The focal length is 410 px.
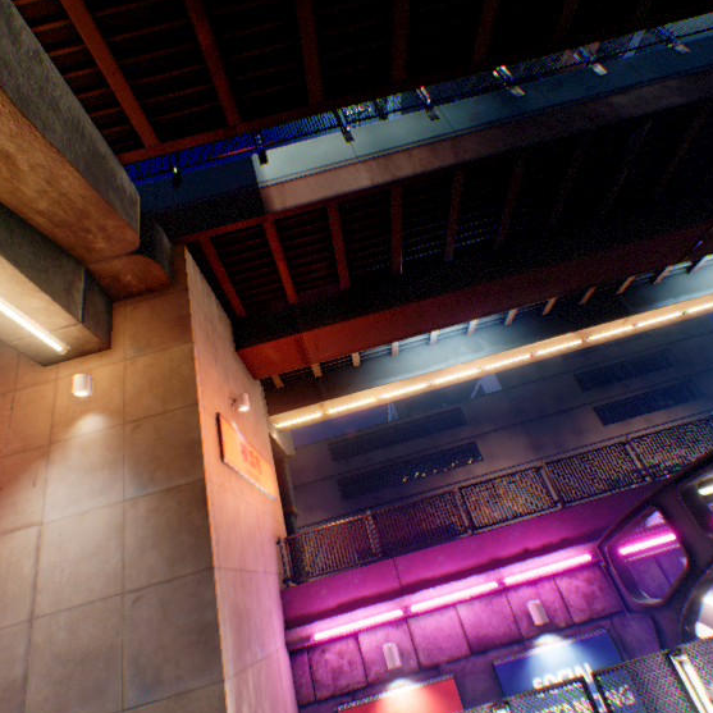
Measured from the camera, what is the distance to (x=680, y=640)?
7.47 m

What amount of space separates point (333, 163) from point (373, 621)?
11.6m

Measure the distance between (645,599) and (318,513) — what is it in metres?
24.8

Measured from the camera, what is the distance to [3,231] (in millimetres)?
6345

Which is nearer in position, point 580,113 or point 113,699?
point 113,699

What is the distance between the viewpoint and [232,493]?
846 cm

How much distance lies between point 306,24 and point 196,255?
20.2 ft

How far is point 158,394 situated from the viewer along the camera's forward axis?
8.12m

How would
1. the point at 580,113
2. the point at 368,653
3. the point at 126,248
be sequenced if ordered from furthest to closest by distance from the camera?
the point at 580,113 > the point at 368,653 > the point at 126,248

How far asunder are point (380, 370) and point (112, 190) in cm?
1254

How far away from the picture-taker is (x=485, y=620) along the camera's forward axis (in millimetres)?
9496

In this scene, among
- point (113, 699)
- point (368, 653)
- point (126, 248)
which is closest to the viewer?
point (113, 699)

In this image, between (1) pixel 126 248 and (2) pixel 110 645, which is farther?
(1) pixel 126 248

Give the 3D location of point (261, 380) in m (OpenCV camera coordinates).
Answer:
(-4.20, 1.07, 17.74)

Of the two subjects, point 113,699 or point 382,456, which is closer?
point 113,699

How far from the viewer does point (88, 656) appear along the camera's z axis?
602 cm

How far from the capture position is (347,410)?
62.6 feet

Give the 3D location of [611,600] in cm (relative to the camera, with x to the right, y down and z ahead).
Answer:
(578, 558, 955)

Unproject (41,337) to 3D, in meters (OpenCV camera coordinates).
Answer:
(-6.15, -0.37, 7.69)

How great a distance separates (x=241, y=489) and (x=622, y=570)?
8403mm

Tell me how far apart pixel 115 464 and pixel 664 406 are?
3913 centimetres

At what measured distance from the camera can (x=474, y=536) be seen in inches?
410

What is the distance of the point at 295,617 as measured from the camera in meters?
9.75
